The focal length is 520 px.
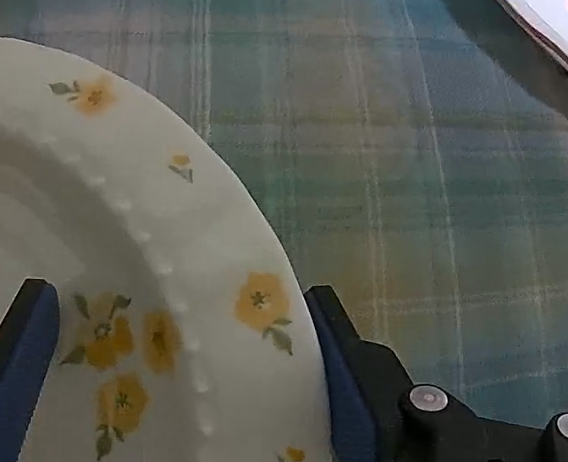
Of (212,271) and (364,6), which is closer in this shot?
(212,271)

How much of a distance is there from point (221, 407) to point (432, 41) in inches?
5.65

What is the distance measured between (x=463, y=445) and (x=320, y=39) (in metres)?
0.136

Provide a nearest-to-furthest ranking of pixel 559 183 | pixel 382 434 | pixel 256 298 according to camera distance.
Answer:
pixel 382 434
pixel 256 298
pixel 559 183

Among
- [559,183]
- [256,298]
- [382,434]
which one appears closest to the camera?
[382,434]

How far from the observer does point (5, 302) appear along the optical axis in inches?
4.69

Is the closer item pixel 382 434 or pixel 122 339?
pixel 382 434

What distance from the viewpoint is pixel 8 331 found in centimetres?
8.9

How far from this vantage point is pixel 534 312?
15.2 cm

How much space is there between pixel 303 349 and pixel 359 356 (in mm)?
12

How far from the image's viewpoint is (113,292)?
0.369ft

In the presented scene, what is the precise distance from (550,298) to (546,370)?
2.3 cm

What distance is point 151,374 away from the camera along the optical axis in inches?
4.20

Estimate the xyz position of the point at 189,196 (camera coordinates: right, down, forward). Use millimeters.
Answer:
(-20, -7, 109)

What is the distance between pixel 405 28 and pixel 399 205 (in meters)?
0.067

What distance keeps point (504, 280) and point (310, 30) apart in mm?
104

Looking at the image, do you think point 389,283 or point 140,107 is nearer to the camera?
point 140,107

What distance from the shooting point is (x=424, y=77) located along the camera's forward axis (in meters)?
0.170

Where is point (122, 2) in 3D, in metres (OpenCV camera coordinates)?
(-0.054, -0.079, 0.162)

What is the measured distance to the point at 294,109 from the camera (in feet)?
0.522

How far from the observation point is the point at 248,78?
160 mm

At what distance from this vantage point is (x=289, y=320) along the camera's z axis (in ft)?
0.339

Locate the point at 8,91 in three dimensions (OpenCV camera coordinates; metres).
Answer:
(-0.067, -0.034, 0.112)
